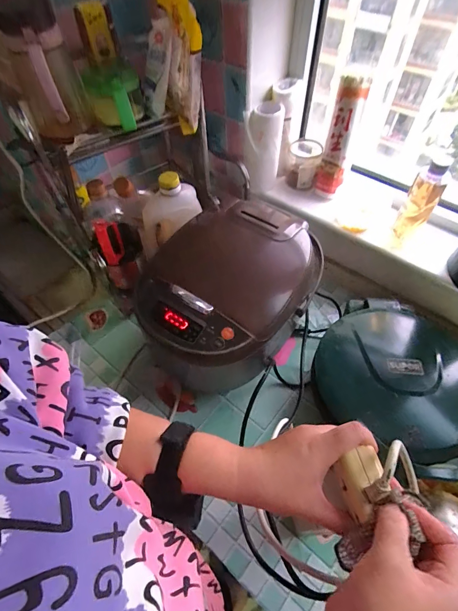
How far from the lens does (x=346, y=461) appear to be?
0.997 feet

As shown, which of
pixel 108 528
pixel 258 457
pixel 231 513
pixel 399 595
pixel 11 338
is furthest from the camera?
pixel 231 513

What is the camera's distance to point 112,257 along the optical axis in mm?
727

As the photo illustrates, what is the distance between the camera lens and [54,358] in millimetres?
318

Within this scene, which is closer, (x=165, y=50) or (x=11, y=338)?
(x=11, y=338)

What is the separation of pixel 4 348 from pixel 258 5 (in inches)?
27.75

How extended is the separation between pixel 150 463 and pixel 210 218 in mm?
452

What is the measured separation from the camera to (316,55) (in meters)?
0.725

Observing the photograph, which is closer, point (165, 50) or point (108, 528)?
point (108, 528)

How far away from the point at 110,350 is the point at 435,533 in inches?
26.20

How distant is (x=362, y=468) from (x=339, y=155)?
2.171ft

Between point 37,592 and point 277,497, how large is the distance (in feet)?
0.668

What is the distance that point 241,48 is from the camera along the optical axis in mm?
651

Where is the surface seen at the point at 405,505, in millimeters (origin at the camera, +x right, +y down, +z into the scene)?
(143, 163, 271)

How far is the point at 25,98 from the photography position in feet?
1.901

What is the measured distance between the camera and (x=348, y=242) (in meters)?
0.734

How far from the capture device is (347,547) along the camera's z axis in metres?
0.283

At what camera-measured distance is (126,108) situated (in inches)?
22.39

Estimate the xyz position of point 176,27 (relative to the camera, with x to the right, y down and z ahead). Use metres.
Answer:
(-0.083, -0.444, 0.534)

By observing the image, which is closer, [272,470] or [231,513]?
[272,470]

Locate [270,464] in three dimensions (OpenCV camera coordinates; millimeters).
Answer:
(38, 147, 308)

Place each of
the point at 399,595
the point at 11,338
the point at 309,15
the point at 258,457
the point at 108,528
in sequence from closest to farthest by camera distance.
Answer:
1. the point at 108,528
2. the point at 399,595
3. the point at 11,338
4. the point at 258,457
5. the point at 309,15

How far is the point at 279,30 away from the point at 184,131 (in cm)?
30.0
